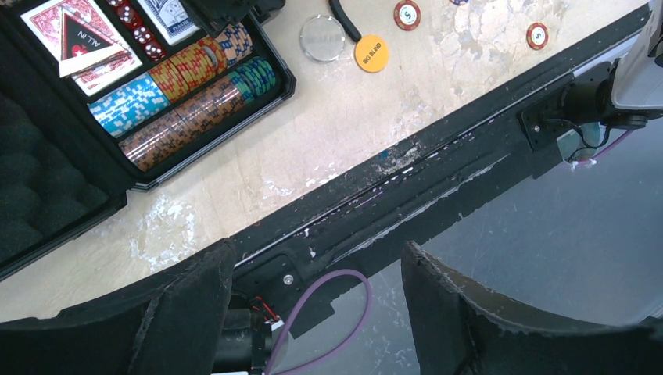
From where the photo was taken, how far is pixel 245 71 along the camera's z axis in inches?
14.63

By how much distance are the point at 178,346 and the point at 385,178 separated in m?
0.407

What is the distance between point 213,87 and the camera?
1.201 ft

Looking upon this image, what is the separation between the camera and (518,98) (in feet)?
1.725

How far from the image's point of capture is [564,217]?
22.36 inches

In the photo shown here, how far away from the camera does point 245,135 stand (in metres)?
0.420

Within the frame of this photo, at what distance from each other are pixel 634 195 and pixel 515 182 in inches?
10.71

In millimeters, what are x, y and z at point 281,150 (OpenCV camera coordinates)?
(-71, -52, 434)

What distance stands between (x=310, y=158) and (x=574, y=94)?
1.373 ft

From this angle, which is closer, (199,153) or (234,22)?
(234,22)

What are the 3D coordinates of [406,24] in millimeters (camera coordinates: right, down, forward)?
(95, -228, 458)

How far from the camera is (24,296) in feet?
1.230

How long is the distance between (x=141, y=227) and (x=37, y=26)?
0.741 feet

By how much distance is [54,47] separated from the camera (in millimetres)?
333

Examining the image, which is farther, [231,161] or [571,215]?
[571,215]

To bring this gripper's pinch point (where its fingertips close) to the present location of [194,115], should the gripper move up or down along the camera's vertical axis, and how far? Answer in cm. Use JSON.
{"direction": "up", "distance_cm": 10.5}

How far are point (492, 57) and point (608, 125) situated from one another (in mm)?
191

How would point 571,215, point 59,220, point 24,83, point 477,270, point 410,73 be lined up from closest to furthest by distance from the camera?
point 59,220 → point 24,83 → point 410,73 → point 477,270 → point 571,215

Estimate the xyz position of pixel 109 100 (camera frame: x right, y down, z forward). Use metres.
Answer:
(-0.229, -0.091, 0.335)

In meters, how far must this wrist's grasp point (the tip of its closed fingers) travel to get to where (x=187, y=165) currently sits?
0.275

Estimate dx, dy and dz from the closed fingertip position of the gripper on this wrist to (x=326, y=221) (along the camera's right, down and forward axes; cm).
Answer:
(-0.6, 1.8, 31.1)

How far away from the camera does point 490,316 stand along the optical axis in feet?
0.230

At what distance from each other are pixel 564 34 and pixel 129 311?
2.235 feet

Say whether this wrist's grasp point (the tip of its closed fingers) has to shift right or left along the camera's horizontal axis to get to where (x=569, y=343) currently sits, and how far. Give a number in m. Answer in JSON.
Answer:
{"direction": "right", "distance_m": 0.039}

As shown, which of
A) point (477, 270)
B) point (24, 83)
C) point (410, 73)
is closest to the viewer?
point (24, 83)

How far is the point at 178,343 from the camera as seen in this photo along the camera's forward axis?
9.1 cm

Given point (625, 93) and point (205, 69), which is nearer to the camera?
point (205, 69)
